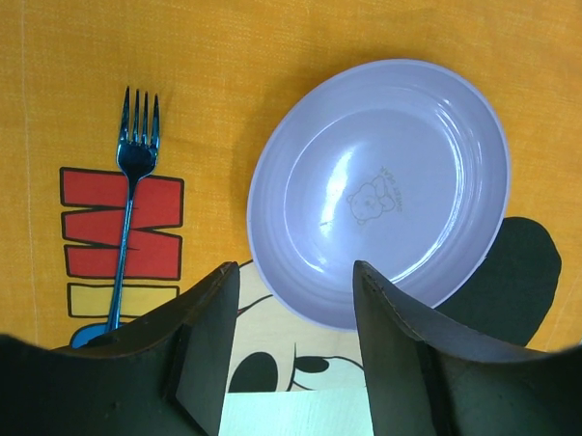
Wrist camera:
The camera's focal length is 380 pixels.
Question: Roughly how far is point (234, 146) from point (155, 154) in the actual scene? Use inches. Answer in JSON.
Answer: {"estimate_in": 2.0}

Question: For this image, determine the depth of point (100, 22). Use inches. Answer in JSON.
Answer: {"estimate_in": 8.3}

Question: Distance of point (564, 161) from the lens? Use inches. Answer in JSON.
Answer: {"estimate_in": 12.4}

